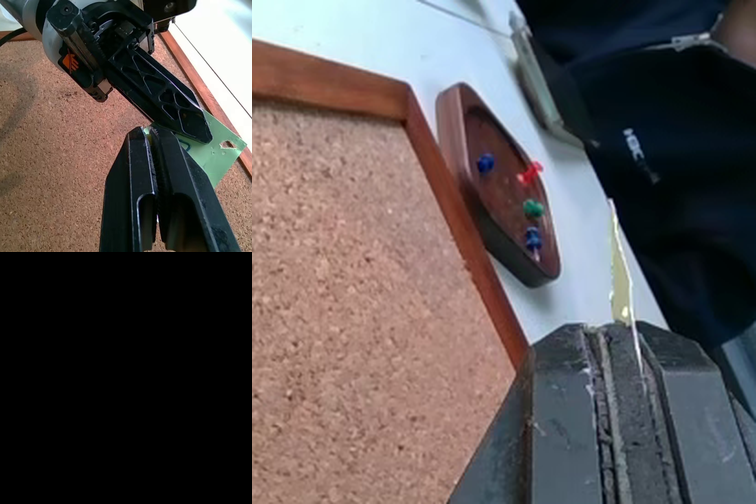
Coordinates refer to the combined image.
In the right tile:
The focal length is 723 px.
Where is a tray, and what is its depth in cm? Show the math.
Location: (500, 184)
Opposite edges: (458, 85), (548, 284)
Size in the image = √((548 − 458)² + (284 − 85)²) = 218 px
Physical size ≈ 10.9 cm
Depth = focal length × physical size / size in the image = 723 × 10.9 / 218 = 36.1 cm
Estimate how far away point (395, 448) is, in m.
0.190
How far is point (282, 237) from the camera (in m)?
0.183
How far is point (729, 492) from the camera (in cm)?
6.4
